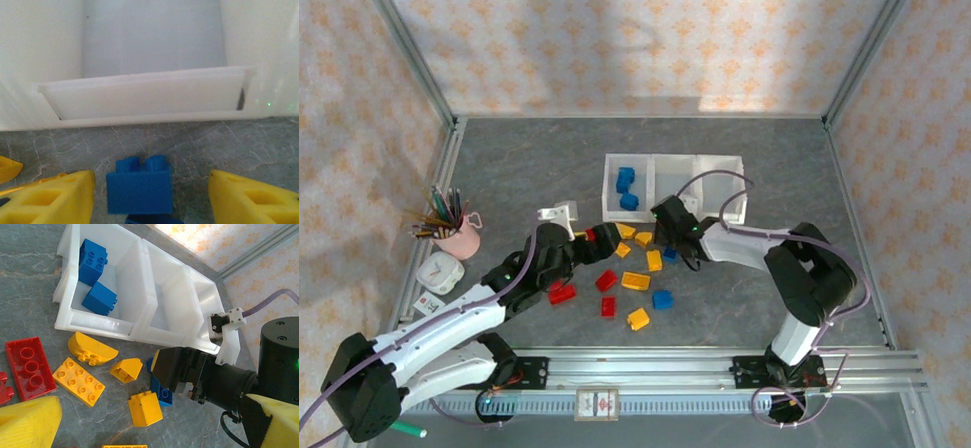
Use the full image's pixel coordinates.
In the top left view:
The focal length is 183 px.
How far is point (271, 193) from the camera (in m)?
0.068
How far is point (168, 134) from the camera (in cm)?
11.9
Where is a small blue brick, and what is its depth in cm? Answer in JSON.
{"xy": [139, 184], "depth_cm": 8.7}
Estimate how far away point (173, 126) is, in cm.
12.0
